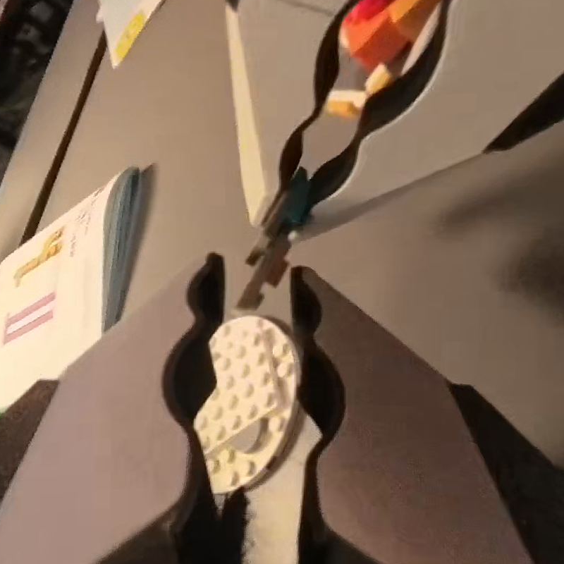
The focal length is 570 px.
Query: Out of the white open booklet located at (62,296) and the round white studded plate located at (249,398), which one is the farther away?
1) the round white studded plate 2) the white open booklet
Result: 2
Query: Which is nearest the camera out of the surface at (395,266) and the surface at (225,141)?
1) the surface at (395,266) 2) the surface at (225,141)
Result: 1
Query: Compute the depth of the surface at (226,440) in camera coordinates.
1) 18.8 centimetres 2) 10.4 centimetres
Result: 1
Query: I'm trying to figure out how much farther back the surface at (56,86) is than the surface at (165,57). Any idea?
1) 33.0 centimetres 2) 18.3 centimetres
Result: 2
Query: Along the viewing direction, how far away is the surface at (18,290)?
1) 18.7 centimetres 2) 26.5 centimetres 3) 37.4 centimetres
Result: 3
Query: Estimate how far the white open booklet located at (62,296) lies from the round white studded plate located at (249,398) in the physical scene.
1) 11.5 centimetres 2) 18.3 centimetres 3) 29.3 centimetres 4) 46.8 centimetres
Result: 2
